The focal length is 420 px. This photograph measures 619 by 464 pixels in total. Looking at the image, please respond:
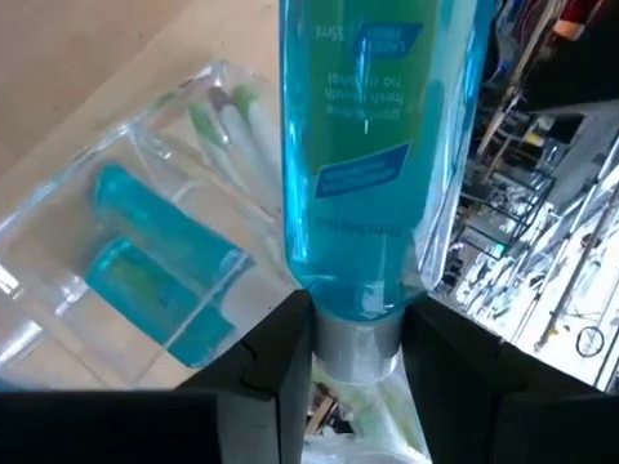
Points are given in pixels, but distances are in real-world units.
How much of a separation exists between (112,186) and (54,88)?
4.5 centimetres

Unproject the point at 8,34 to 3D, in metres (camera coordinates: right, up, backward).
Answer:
(-0.084, 0.055, -0.116)

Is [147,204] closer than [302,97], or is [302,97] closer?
[302,97]

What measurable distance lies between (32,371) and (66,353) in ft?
0.05

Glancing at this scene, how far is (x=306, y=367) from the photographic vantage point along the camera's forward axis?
0.269ft

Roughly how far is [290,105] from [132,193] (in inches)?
4.58

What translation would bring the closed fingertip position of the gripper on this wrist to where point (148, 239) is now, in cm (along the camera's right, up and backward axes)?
(-7.5, 1.6, -5.7)

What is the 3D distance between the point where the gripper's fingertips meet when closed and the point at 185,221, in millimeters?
86

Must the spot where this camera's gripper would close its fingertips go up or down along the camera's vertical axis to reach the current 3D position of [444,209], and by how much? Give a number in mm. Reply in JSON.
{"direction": "up", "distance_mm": 23}

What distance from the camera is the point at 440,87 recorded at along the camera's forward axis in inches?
2.64

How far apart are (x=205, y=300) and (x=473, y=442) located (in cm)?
11.0

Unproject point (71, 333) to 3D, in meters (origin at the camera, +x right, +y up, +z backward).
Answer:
(-0.117, -0.050, -0.204)

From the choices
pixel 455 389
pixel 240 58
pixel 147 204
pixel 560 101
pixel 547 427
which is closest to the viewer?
pixel 547 427

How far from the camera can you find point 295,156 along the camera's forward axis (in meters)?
0.08

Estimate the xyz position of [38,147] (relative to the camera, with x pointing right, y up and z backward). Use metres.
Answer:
(-0.092, 0.029, -0.141)

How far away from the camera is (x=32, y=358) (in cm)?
19.1

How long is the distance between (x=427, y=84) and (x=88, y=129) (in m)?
0.13

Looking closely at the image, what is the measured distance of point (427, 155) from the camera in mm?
72

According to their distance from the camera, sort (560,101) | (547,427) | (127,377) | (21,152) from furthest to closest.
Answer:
(127,377)
(21,152)
(560,101)
(547,427)

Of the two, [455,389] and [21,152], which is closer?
[455,389]

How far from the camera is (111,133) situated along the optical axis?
0.531 feet

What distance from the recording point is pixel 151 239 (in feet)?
0.54

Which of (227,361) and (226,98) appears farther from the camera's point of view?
(226,98)

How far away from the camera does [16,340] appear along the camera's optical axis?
0.18 metres

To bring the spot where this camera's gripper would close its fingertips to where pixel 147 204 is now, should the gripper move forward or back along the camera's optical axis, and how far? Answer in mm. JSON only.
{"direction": "forward", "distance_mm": 60}

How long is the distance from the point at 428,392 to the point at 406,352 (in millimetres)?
13

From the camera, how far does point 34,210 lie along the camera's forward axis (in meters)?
0.15
